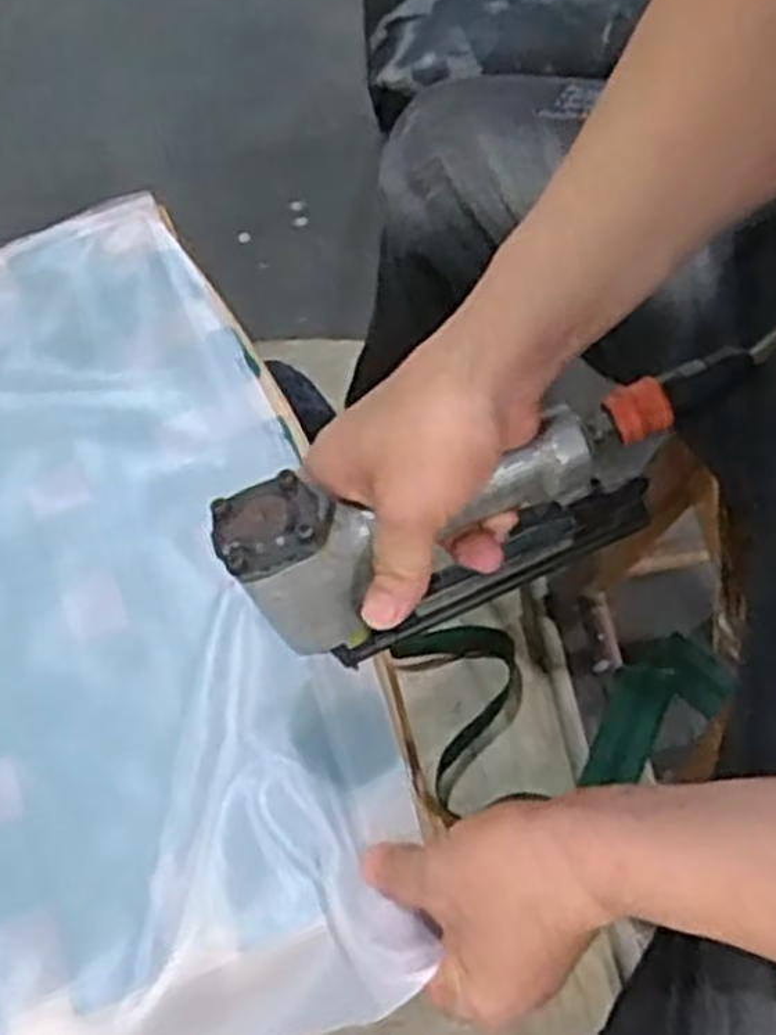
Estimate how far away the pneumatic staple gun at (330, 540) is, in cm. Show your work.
Edge pixels: (242, 587), (671, 403)
Real size ≈ 22.7 cm
Apparent size = √((671 − 242)² + (587 − 403)²) = 467 px
Focal length ≈ 1030 px
Distance = focal length × real size / apparent size = 1030 × 22.7 / 467 = 50.1 cm
